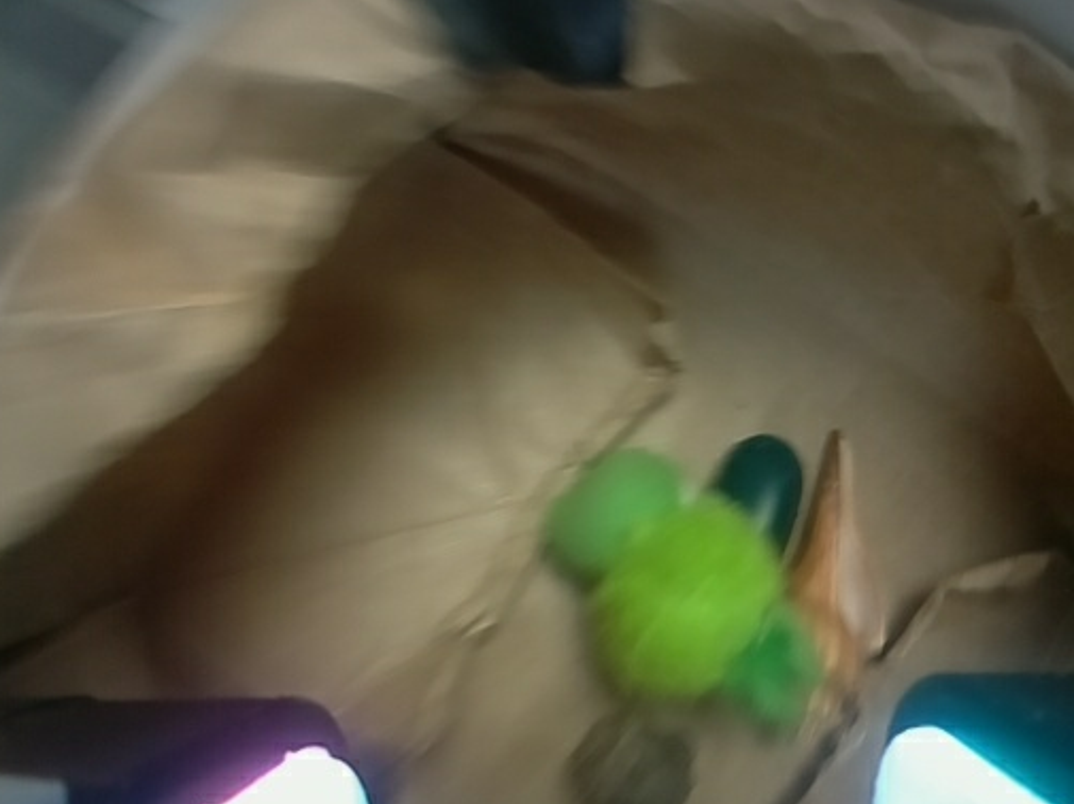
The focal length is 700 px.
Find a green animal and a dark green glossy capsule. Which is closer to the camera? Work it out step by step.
Green animal: at (681, 583), depth ≈ 14.6 cm
Dark green glossy capsule: at (762, 481), depth ≈ 18.2 cm
Comparison: 14.6 < 18.2
Answer: green animal
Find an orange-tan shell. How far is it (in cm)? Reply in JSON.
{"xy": [832, 551], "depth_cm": 18.8}
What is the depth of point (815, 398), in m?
0.196
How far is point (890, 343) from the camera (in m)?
0.196
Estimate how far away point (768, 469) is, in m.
0.183
